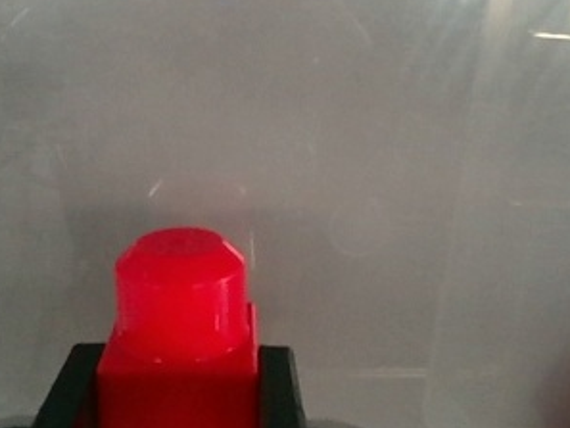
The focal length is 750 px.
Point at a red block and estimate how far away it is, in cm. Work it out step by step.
Location: (175, 407)
Endpoints: (99, 385), (258, 381)
Span in the image = √((258 − 99)² + (385 − 381)²) = 159 px
Real span ≈ 3.1 cm
Distance = focal length × real span / span in the image = 750 × 3.1 / 159 = 14.6 cm
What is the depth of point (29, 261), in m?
0.180
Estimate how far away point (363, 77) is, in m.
0.167
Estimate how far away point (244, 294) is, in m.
0.152
